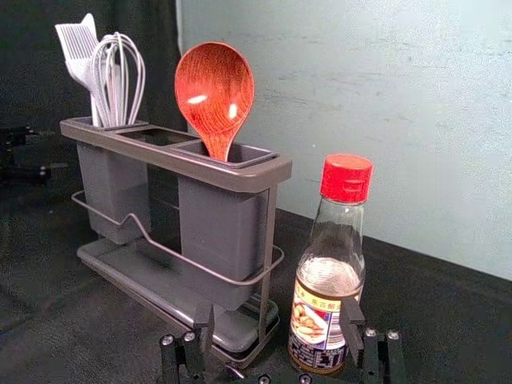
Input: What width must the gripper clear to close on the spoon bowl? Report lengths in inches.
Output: 2.4 inches
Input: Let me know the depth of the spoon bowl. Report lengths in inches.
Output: 9.6 inches
